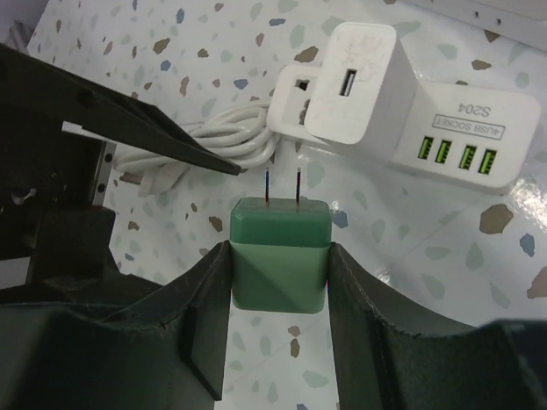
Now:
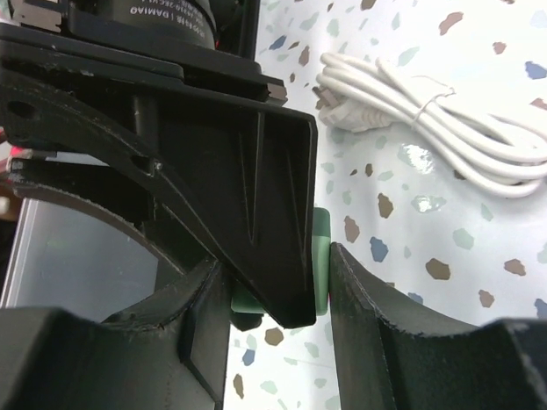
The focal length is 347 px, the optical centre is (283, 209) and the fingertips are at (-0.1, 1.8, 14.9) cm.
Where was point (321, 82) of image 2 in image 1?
[122, 171]
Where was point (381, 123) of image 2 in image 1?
[178, 171]
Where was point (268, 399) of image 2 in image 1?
out of view
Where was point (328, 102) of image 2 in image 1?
[135, 181]
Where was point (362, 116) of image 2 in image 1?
[163, 175]
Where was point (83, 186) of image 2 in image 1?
out of view
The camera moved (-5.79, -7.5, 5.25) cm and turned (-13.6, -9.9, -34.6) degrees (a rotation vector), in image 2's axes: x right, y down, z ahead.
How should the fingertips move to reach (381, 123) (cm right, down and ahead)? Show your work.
In image 1: (178, 171)
Lens distortion: small
With the camera's turn undone = (178, 171) rotated by (13.6, 9.9, 34.6) degrees = (299, 52)
Parallax in x = 299 − 381 = -82 px
Pixels from centre = 299 − 283 = 16 px
Depth = (focal length × move right − pixels from centre × move ahead) ÷ parallax = (347 × (-5.79) − 16 × 5.25) ÷ (-82) = (-2009.13 − 84) ÷ (-82) = -2093.13 ÷ (-82) = 25.5 cm
Right of the camera = (x − centre x) × depth ÷ focal length = (381 − 283) × 25.5 ÷ 347 = 7.2 cm
Down from the camera = (y − centre y) × depth ÷ focal length = (123 − 209) × 25.5 ÷ 347 = -6.3 cm
From the fingertips = (right, down, depth) − fingertips = (7.2, -6.3, 25.5) − (-0.1, 1.8, 14.9) = (7.3, -8.1, 10.6) cm
Would the fingertips close on that exact spot? no
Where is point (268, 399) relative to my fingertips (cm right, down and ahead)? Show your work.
In image 1: out of view, so can't triangulate
Estimated depth ≈ 27.4 cm
Right of the camera ≈ -1.2 cm
Down from the camera ≈ 15.2 cm
From the fingertips = (right, down, depth) − fingertips = (-1.2, 15.2, 27.4) − (-0.1, 1.8, 14.9) = (-1.1, 13.4, 12.5) cm
Would the fingertips close on that exact spot? no
